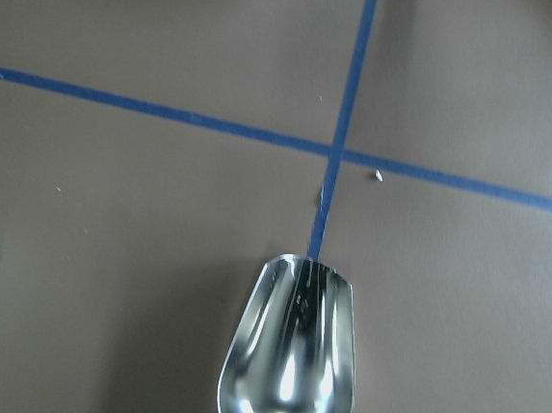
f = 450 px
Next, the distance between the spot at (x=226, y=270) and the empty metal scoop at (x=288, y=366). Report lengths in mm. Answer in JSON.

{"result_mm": 89}

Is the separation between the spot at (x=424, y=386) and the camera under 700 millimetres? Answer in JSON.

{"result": true}

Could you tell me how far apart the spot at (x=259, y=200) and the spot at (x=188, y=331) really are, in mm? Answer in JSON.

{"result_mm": 120}

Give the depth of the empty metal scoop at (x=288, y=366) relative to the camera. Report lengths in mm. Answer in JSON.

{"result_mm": 326}

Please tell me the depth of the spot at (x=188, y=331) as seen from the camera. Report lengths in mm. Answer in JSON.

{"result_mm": 355}

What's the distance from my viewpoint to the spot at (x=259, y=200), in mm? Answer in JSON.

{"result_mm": 365}

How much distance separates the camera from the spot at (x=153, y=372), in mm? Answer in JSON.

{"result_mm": 351}

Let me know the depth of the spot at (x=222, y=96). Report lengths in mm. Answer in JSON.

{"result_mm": 373}

